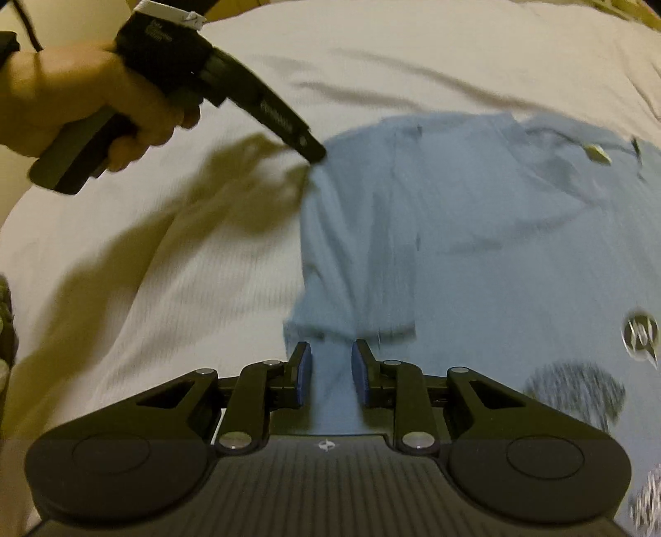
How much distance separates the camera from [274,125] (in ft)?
0.52

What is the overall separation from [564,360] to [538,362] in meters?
0.02

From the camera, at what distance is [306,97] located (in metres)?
0.26

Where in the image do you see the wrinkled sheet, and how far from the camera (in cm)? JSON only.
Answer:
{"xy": [186, 289], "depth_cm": 18.0}

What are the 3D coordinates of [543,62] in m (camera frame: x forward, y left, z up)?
(0.232, -0.271, 0.269)

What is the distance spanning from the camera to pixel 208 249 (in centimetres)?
19.0

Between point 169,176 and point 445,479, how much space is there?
297mm

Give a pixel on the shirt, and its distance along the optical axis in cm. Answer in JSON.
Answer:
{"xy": [495, 247], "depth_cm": 14.7}

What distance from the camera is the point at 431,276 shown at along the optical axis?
14.7 cm

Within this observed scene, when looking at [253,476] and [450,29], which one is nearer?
[253,476]

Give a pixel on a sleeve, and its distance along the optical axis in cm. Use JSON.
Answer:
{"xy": [364, 247], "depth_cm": 16.3}

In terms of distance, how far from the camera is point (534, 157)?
0.17m

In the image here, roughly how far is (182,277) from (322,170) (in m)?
0.12

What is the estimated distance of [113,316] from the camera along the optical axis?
18.6cm

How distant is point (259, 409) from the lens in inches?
2.71

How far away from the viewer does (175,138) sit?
0.28 m

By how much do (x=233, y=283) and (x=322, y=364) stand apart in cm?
7.4

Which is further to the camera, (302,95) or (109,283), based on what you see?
(302,95)

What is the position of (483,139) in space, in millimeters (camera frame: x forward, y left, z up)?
(186, -115, 103)

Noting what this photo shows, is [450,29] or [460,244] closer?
[460,244]
